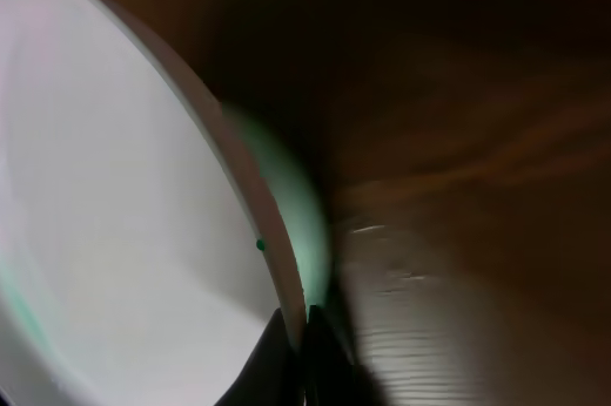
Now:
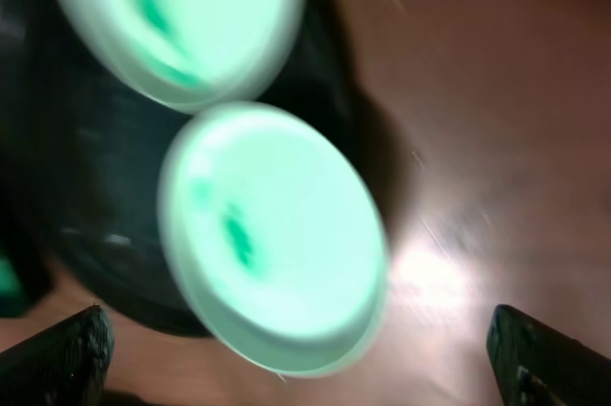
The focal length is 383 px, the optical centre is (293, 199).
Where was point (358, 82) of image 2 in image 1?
[366, 353]
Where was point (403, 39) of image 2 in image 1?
[406, 329]
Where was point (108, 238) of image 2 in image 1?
out of view
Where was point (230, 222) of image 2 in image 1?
out of view
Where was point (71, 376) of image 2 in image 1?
on the gripper
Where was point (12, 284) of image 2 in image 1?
out of view
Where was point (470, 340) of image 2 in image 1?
out of view
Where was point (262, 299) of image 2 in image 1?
out of view
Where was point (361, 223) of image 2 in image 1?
out of view
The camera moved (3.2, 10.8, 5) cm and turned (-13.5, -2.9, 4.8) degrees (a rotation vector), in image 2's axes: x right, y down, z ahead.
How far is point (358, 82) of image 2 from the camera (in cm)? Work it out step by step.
Match in image 1: (366, 353)
Lens distortion: small
Without the rotation = (366, 353) rotated by (13.5, 2.9, -4.8) degrees = (390, 250)
Shift in y = 250 - 82 = 168 px
Pixels from centre = 250 - 199 = 51 px
Depth = (focal length · move down - pixels from centre · move ahead) / shift = (383 · 10.8 - 51 · 5) / 168 = (4136.4 - 255) / 168 = 3881.4 / 168 = 23.1 cm
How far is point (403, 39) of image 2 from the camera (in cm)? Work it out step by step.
Match in image 1: (406, 329)
Lens distortion: small
Without the rotation = (406, 329) rotated by (13.5, 2.9, -4.8) degrees = (428, 225)
Shift in y = 225 - 39 = 186 px
Pixels from centre = 225 - 199 = 26 px
Depth = (focal length · move down - pixels from centre · move ahead) / shift = (383 · 10.8 - 26 · 5) / 186 = (4136.4 - 130) / 186 = 4006.4 / 186 = 21.5 cm
